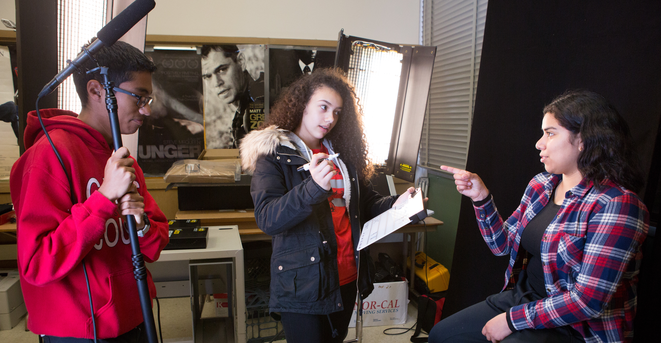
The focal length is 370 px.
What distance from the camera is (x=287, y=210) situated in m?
1.12

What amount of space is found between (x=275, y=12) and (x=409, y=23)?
3.85ft

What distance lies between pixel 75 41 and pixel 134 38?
379mm

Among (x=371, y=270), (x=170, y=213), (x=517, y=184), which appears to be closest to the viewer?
(x=371, y=270)

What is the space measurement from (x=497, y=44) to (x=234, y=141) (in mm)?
1930

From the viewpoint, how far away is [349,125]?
152cm

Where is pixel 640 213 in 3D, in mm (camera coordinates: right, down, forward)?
(918, 124, 1091)

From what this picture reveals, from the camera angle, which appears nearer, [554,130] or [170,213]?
[554,130]

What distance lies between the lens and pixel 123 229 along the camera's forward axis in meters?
0.93

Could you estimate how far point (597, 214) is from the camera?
1124 millimetres

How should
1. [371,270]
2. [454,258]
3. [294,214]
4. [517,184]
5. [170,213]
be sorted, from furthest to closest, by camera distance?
1. [170,213]
2. [454,258]
3. [517,184]
4. [371,270]
5. [294,214]

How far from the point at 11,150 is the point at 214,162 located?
4.86 ft

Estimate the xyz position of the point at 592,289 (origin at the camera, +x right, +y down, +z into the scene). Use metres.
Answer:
(0.76, 0.35, 1.08)

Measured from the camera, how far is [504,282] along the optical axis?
1885mm

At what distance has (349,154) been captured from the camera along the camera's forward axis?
1.50m

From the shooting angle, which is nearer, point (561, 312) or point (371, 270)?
point (561, 312)

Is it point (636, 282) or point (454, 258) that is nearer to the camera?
point (636, 282)

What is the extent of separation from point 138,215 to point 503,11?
6.95 ft

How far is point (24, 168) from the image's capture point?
795 millimetres

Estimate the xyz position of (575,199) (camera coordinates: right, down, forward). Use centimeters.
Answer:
(80, 9, 121)

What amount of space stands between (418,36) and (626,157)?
2.41 m

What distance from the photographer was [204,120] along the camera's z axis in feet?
9.29

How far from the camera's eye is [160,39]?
8.91ft
